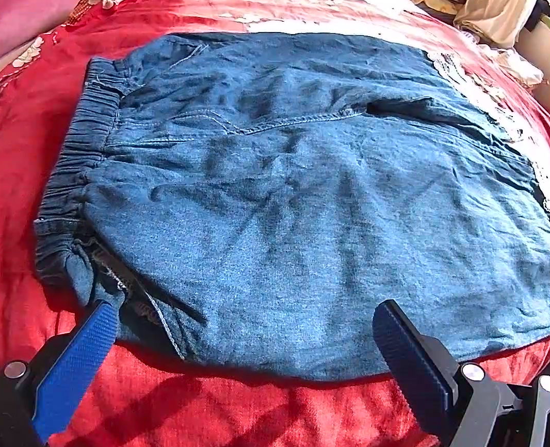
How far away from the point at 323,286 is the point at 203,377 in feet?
0.264

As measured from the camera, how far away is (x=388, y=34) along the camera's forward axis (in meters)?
0.442

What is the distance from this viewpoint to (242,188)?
0.640ft

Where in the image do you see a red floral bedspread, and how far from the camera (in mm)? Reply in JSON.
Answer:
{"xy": [243, 419], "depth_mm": 141}

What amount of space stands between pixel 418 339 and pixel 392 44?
41.8 cm

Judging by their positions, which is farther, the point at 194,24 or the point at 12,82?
the point at 194,24

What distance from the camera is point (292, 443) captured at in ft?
0.462

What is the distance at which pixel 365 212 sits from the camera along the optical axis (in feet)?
0.659

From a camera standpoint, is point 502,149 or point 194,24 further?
point 194,24

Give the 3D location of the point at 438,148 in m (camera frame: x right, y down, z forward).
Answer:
(0.148, -0.065, 0.253)

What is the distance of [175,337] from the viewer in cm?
13.5

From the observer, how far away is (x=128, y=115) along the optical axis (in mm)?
213

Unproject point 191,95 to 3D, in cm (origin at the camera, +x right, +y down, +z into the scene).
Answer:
(-6.7, -10.6, 24.1)

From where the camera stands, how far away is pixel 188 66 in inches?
9.76

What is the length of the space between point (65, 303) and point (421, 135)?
0.296m

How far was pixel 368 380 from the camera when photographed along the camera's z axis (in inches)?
6.22

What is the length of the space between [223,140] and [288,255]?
0.095 m

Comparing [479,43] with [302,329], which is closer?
[302,329]
